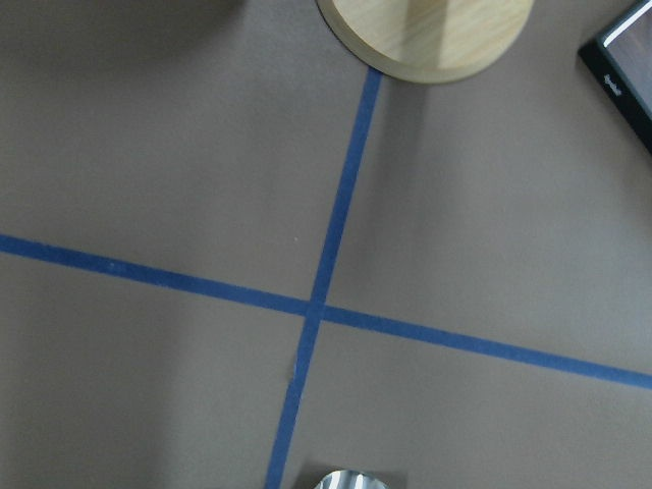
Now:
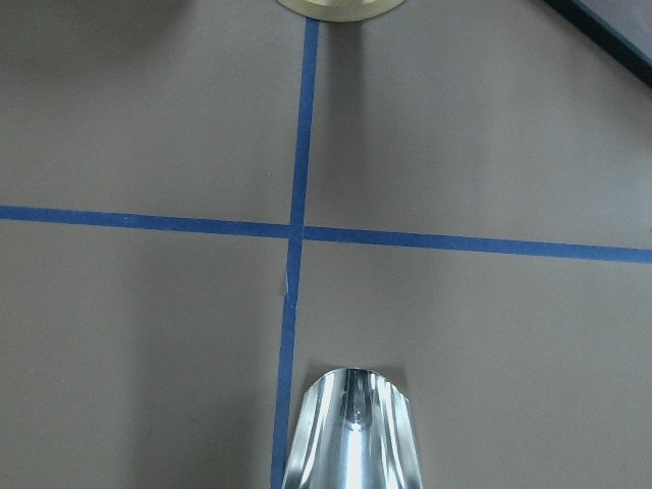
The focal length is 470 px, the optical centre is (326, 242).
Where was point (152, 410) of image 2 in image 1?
out of view
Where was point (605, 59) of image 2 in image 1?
out of view
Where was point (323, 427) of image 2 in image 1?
out of view
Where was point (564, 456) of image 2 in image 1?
out of view
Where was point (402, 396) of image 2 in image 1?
out of view
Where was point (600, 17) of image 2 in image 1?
out of view
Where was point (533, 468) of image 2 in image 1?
out of view
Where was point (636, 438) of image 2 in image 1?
out of view
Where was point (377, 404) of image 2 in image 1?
out of view
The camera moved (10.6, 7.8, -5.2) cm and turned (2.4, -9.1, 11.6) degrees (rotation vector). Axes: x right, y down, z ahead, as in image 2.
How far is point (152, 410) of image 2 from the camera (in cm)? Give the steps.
In image 1: out of view, so can't triangulate
Depth ≈ 34.0 cm
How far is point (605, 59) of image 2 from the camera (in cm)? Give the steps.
In image 1: out of view, so can't triangulate
Depth ≈ 35.5 cm
